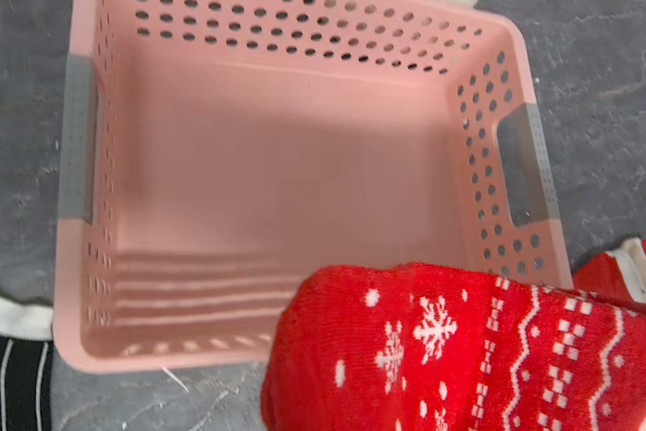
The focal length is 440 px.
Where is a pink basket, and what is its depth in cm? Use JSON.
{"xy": [301, 124], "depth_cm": 34.0}
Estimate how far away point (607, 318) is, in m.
0.156
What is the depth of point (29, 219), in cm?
27.2
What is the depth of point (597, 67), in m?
0.473
